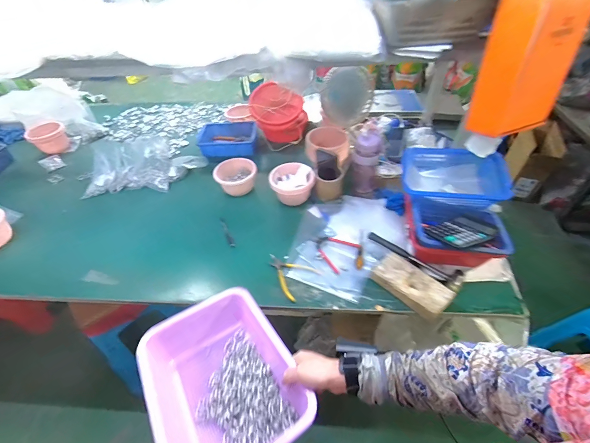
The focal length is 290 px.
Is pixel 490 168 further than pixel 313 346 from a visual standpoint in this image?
No

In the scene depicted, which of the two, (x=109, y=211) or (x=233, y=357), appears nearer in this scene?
(x=233, y=357)

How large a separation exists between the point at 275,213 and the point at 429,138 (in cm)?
70.4

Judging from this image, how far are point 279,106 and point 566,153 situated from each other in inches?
86.48

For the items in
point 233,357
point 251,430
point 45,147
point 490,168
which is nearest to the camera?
point 251,430

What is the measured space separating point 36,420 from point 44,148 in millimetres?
1170

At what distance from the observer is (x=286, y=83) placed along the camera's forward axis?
0.724m

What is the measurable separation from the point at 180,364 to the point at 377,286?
1.689 ft

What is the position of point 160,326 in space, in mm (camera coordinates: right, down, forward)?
(-268, 208, 581)

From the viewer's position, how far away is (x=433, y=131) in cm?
115.2

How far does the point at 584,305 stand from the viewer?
6.268ft

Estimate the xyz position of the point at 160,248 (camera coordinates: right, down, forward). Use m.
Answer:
(-0.447, 0.090, 0.972)

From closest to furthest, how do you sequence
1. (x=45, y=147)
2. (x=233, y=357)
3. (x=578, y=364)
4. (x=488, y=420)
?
(x=578, y=364) → (x=488, y=420) → (x=233, y=357) → (x=45, y=147)

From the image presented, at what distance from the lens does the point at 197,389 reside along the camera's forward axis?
56.4 cm

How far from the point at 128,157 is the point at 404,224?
1.039 m

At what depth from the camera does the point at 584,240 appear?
194.8 centimetres

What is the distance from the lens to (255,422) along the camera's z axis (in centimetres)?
48.4

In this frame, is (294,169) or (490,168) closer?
(490,168)

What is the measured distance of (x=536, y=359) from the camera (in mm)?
319

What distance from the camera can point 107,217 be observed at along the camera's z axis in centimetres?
108.2

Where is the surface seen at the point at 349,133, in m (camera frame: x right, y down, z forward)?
(0.232, -0.375, 1.242)

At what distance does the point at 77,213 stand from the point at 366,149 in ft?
3.528

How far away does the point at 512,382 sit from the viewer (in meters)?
0.325
